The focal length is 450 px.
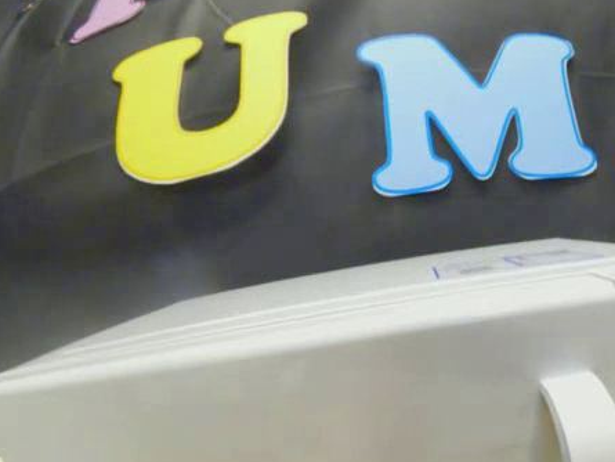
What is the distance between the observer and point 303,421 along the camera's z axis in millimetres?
149

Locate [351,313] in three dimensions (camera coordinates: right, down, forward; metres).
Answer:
(0.016, 0.034, 0.161)

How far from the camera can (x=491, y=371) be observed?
134 mm

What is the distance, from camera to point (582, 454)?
0.101m

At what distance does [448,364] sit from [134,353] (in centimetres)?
13.5

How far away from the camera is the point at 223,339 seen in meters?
0.168

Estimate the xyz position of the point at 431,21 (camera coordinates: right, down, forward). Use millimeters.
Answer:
(169, -432, 691)

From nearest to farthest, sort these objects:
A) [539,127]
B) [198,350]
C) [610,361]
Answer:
1. [610,361]
2. [198,350]
3. [539,127]

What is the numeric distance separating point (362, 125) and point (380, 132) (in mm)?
31

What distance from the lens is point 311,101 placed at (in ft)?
2.252

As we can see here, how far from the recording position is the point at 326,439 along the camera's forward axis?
0.147 m

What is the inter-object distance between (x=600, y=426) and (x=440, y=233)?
0.536 meters

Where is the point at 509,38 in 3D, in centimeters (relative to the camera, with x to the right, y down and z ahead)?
(30.4, -41.1, 66.7)

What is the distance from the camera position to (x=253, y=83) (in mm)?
704

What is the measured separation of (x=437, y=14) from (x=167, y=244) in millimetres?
611

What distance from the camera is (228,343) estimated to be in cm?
16.2

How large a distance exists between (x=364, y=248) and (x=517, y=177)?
0.265 meters

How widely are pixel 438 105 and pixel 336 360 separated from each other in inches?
24.04

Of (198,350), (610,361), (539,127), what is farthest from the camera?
(539,127)

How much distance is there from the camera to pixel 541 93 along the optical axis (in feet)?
2.100

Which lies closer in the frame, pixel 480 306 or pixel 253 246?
pixel 480 306

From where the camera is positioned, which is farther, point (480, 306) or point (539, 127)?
point (539, 127)
